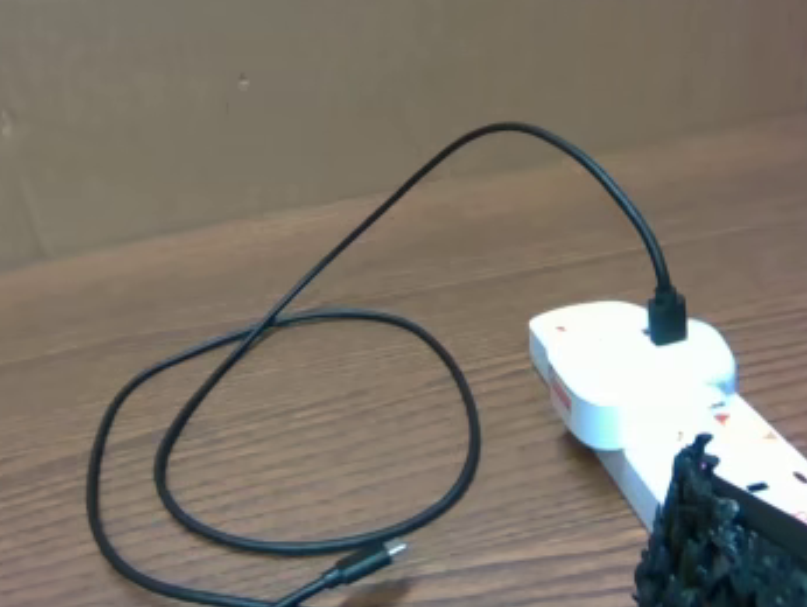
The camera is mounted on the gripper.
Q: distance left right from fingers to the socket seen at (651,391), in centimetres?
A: Right by 13.8 cm
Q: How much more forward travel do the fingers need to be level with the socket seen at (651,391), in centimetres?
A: 17.0 cm
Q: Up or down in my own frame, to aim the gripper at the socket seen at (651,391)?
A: Down
